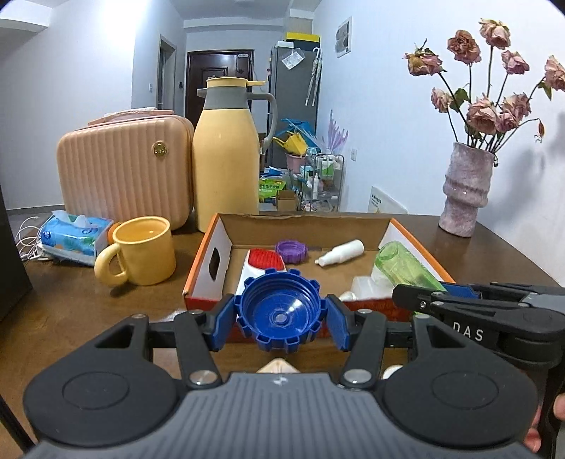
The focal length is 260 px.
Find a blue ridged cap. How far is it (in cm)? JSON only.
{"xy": [278, 309], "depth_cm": 15.2}
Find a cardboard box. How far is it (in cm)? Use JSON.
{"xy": [208, 247], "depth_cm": 35.5}
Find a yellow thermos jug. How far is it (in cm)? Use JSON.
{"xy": [226, 155], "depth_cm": 46.1}
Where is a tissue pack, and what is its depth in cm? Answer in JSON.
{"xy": [74, 236], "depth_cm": 35.5}
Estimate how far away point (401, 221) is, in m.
0.655
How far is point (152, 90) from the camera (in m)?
2.587
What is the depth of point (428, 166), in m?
1.027
